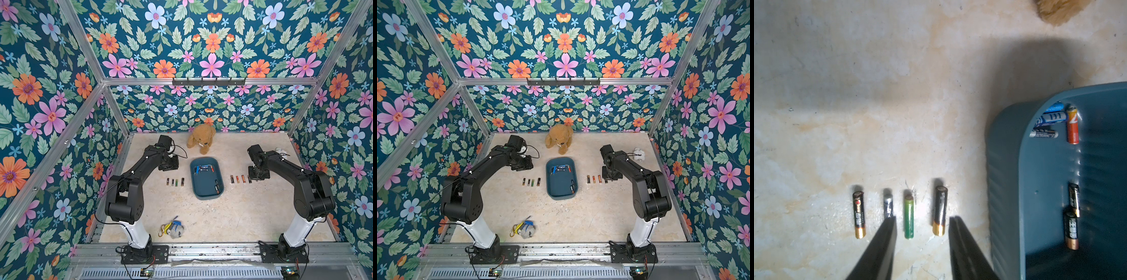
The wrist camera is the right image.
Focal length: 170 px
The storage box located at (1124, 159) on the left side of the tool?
No
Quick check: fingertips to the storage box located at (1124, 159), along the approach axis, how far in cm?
9.5
